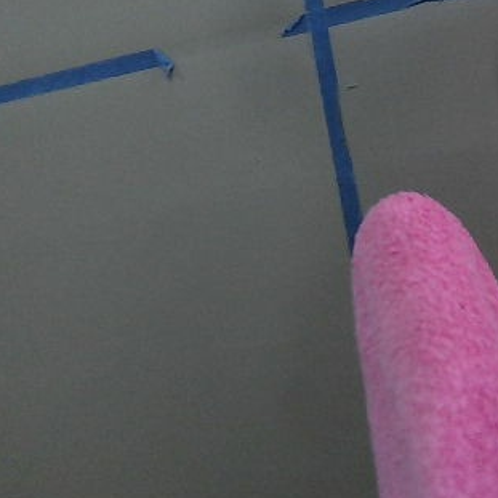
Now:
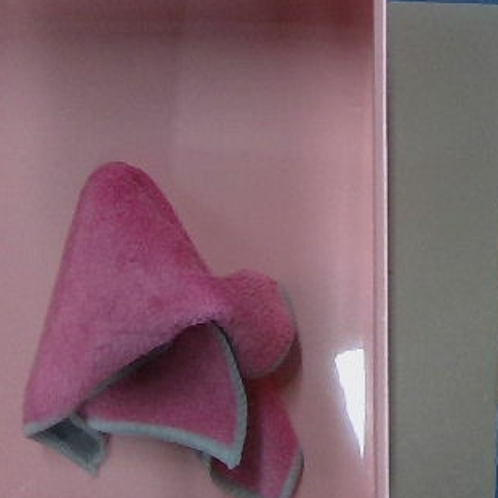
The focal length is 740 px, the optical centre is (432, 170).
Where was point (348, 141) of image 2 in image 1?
out of view
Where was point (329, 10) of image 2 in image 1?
out of view
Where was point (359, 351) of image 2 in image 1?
out of view
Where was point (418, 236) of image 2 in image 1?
out of view
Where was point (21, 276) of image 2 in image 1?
out of view
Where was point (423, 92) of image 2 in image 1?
out of view
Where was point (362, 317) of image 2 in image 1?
out of view
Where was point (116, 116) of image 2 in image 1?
out of view
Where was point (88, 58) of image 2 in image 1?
out of view
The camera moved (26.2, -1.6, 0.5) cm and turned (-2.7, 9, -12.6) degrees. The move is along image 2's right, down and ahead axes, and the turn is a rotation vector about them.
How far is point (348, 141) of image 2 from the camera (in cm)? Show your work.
Same point in image 1: out of view, so can't triangulate
Depth ≈ 36.5 cm
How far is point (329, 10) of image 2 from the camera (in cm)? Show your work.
Same point in image 1: out of view, so can't triangulate
Depth ≈ 36.0 cm
